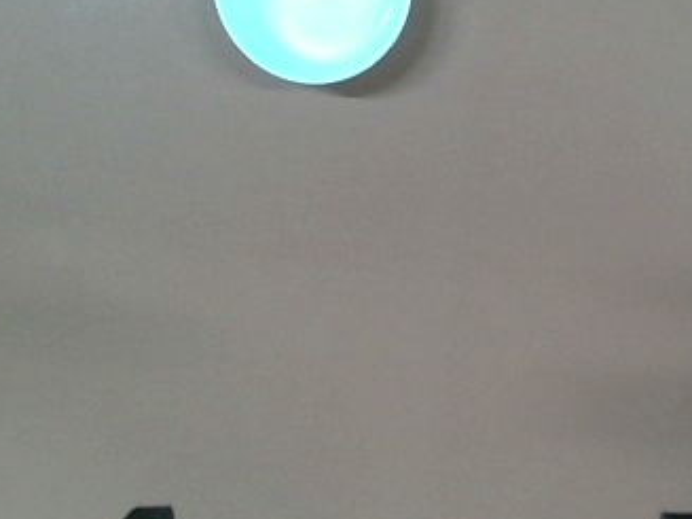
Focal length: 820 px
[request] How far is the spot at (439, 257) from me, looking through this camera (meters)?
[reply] 0.554 meters.
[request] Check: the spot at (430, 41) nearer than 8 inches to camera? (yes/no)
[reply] No.
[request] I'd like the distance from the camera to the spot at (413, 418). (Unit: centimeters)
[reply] 57.9 centimeters.
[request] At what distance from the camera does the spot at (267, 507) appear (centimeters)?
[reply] 61.6 centimeters.
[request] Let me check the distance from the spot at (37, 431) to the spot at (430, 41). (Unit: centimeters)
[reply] 40.0 centimeters.
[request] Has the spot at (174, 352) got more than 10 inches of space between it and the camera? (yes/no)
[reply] Yes.
